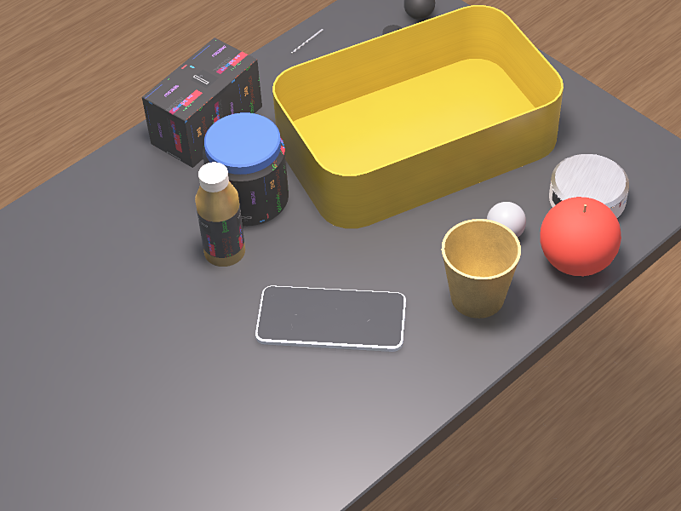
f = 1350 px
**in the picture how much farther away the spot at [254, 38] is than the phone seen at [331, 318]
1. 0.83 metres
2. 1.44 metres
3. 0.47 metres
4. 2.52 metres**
2

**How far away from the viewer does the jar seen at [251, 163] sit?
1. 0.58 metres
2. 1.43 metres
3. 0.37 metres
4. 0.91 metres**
2

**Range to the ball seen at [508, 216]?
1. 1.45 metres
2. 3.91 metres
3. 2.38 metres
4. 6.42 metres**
1

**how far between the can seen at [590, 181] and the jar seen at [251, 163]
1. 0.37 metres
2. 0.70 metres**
1

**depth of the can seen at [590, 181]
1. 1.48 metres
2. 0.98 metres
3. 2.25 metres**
1

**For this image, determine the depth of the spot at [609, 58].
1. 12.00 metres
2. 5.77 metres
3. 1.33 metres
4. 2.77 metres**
4

